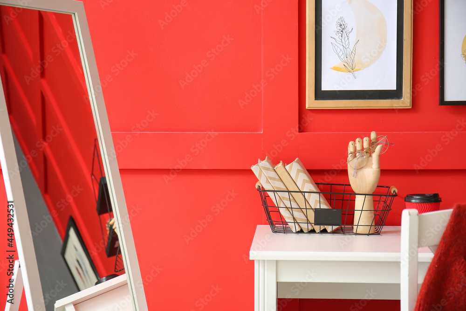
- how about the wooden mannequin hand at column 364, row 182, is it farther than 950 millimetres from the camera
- yes
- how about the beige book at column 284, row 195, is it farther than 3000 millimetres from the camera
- no
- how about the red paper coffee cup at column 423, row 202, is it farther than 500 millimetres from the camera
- yes
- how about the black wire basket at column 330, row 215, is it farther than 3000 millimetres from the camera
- no
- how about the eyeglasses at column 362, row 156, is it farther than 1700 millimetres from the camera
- no
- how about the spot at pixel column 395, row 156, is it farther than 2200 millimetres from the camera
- no
